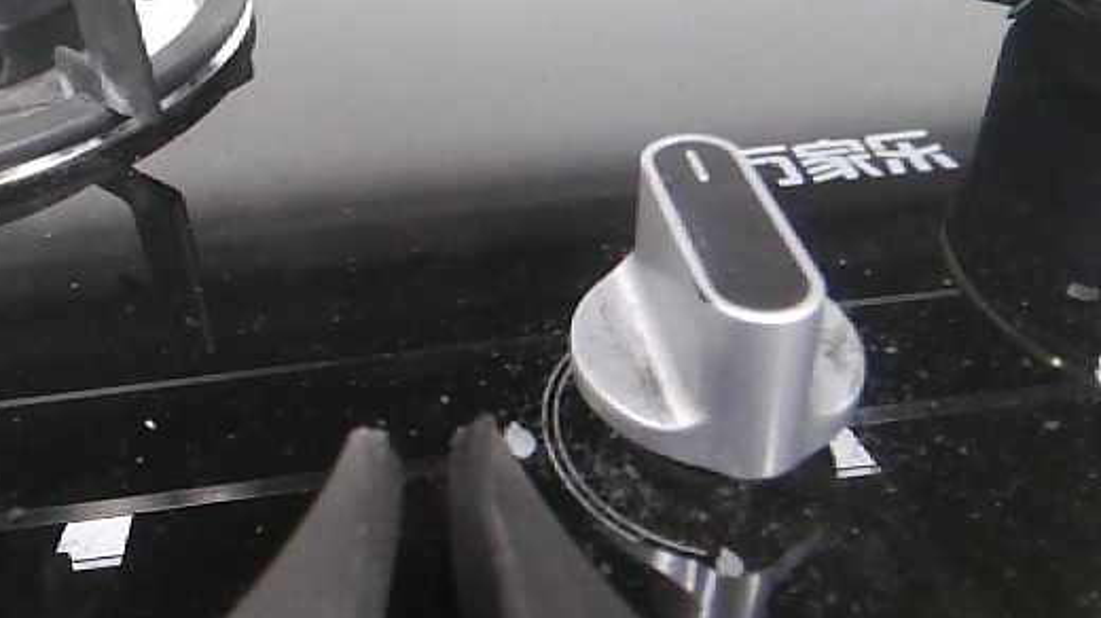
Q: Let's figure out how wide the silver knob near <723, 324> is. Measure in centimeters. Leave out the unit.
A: 3.9
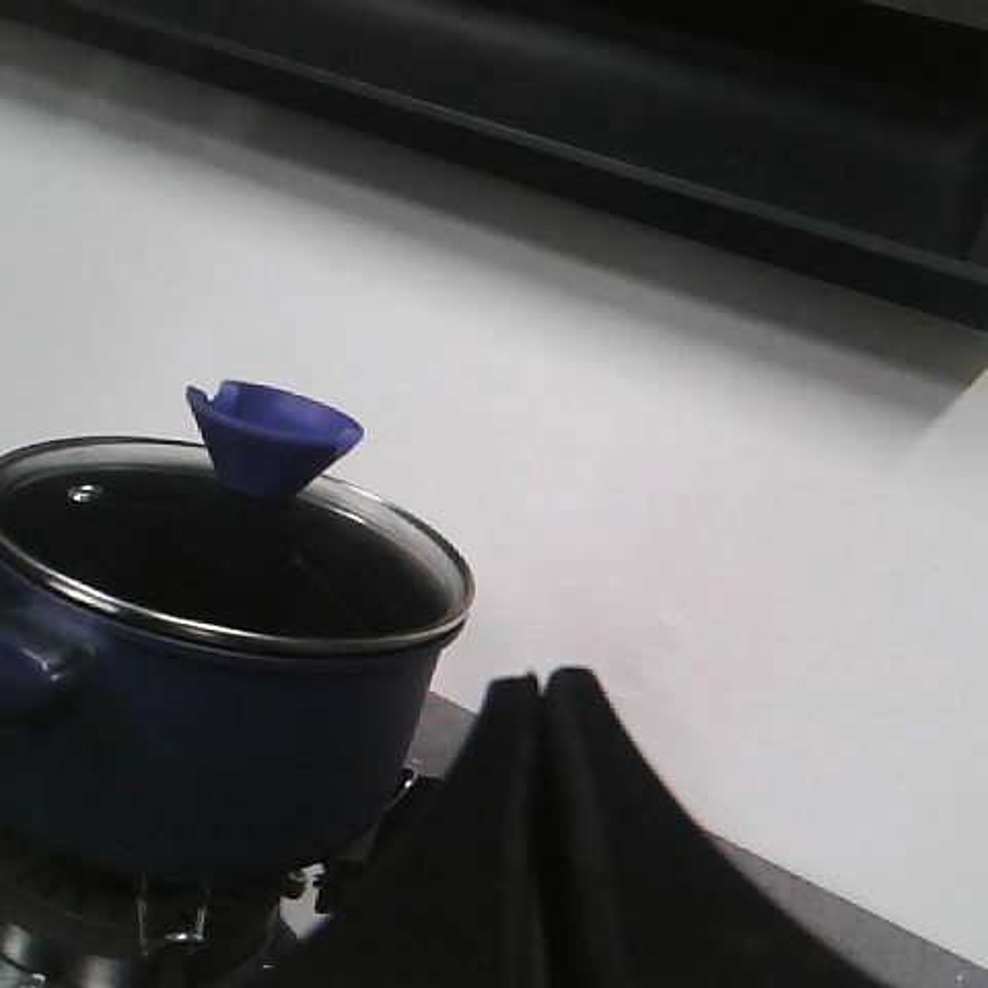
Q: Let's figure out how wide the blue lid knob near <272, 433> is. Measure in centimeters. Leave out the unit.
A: 4.9
